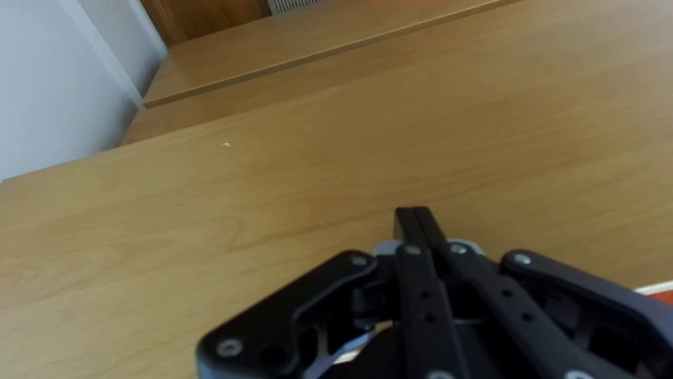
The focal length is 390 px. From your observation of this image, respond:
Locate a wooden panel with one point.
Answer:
(263, 210)

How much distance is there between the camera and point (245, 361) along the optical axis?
0.08 meters

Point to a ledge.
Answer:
[236,58]

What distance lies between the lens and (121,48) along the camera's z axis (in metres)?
0.61

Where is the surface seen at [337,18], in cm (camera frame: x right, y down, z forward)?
(-0.1, -27.4, 61.2)

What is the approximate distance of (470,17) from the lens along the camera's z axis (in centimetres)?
50.3

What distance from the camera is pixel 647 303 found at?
0.10 meters

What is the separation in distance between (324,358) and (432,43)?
1.505 feet

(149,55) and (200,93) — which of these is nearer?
(200,93)

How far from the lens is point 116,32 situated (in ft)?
2.02

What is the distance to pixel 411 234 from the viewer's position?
0.461 ft

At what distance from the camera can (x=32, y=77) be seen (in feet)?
1.48

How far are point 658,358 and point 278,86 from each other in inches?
18.60

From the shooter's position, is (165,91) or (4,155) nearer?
(4,155)

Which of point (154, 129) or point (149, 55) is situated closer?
point (154, 129)

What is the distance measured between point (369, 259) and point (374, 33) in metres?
0.48

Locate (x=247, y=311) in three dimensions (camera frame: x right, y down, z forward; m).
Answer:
(-0.023, 0.030, 0.095)

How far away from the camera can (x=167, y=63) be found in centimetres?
65.6
